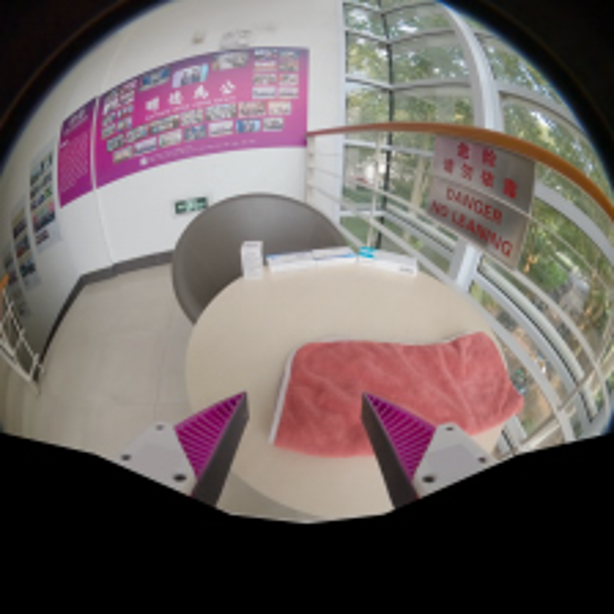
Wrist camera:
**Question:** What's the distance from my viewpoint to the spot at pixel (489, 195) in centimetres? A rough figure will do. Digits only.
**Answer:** 44

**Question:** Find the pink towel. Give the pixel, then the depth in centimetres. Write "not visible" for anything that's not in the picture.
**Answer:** (393, 387), 28 cm

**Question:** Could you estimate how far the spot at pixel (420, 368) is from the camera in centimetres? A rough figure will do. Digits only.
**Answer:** 31

